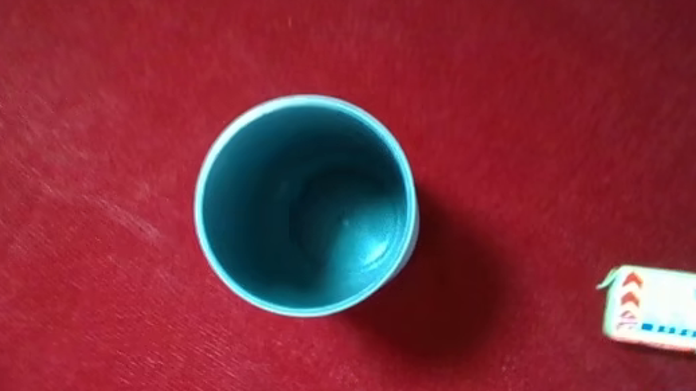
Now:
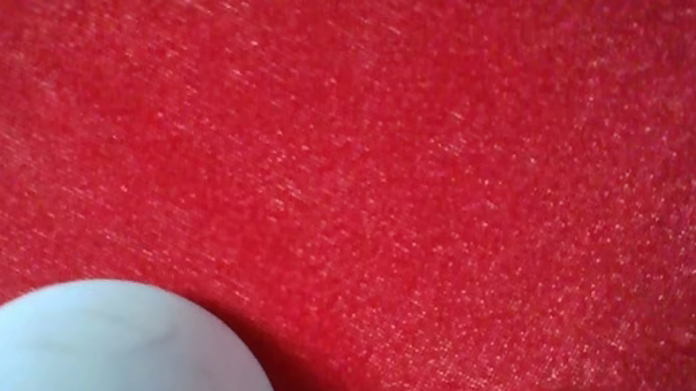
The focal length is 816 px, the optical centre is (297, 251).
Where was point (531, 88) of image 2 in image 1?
[535, 68]
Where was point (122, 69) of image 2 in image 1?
[348, 61]
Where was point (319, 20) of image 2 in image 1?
[438, 39]
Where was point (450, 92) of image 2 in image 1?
[498, 70]
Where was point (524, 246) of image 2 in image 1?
[532, 140]
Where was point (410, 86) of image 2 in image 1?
[480, 68]
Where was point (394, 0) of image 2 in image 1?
[473, 30]
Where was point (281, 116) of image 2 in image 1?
[420, 81]
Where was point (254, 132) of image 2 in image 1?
[407, 89]
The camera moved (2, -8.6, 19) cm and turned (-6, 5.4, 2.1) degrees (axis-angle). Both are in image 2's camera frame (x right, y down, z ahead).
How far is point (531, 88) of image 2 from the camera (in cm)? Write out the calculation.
Same point in image 1: (535, 68)
Lens distortion: small
Corrected for the turn = (535, 68) rotated by (6, -5.4, -2.1) degrees = (451, -26)
Shift in y = -26 - 88 = -114 px
Pixels from centre = -26 - 251 = -277 px
Depth = (focal length × move down - pixels from centre × move ahead) / shift = (816 × (-8.6) - (-277) × 19) / (-114) = (-7017.6 - (-5263)) / (-114) = -1754.6 / (-114) = 15.4 cm
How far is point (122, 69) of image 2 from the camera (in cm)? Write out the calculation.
Same point in image 1: (348, 61)
Lens distortion: small
Corrected for the turn = (348, 61) rotated by (6, -5.4, -2.1) degrees = (263, -32)
Shift in x = 263 - 122 = 141 px
Pixels from centre = 263 - 297 = -34 px
Depth = (focal length × move right - pixels from centre × move ahead) / shift = (816 × 2 - (-34) × 19) / 141 = (1632 - (-646)) / 141 = 2278 / 141 = 16.2 cm
